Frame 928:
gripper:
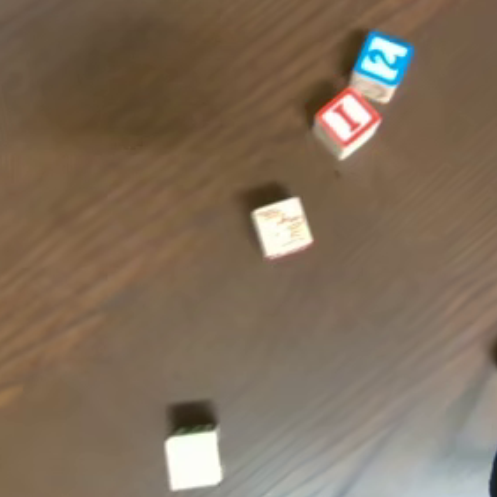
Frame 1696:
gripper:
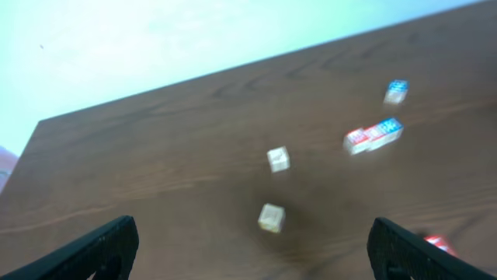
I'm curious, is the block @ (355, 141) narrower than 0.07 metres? yes
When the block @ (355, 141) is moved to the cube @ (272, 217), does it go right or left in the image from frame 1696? left
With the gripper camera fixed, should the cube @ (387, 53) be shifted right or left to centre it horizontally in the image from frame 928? left
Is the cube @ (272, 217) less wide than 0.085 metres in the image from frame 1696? yes
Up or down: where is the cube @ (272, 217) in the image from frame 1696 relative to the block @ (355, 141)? down
